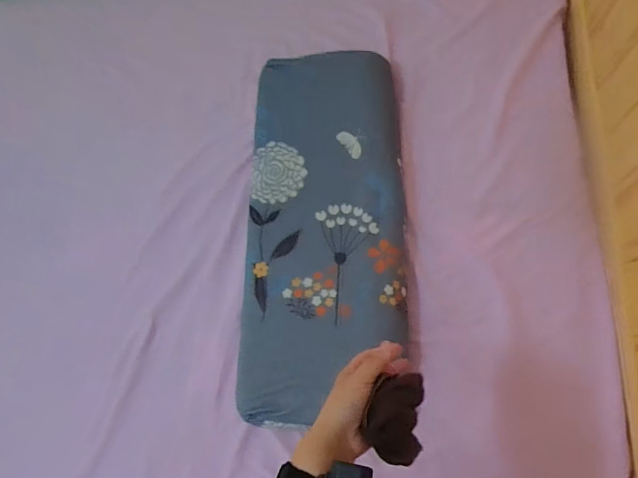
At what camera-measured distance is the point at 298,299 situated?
76.9cm

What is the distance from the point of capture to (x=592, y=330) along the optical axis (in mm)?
713

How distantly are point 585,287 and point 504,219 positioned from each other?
0.593ft

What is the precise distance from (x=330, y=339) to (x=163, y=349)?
0.353 meters

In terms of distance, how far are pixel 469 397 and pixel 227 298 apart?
499 millimetres

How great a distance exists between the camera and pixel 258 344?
74.6cm

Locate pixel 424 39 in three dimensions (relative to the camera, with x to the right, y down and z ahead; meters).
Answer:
(0.249, -0.467, 0.972)

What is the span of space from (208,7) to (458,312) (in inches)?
36.87

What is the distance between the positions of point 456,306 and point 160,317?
1.939 ft

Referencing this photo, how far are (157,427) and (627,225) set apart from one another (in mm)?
915

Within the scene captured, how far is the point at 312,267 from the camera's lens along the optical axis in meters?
0.783

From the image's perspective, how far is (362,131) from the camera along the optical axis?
852mm

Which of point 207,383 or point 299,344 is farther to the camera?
point 207,383

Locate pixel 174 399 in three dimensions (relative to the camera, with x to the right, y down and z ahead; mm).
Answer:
(-287, 320, 826)

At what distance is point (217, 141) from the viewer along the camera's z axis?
3.303 feet

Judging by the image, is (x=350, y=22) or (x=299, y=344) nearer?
(x=299, y=344)

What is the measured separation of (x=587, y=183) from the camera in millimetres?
762

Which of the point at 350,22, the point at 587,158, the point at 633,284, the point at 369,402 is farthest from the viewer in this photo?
the point at 350,22

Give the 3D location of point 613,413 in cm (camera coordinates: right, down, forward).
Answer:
(47.9, 28.4, 67.4)

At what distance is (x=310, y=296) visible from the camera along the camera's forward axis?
76.9cm

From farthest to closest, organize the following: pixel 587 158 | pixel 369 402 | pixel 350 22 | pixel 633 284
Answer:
pixel 350 22, pixel 587 158, pixel 633 284, pixel 369 402

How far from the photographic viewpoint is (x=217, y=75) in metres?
1.048

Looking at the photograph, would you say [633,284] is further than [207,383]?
No
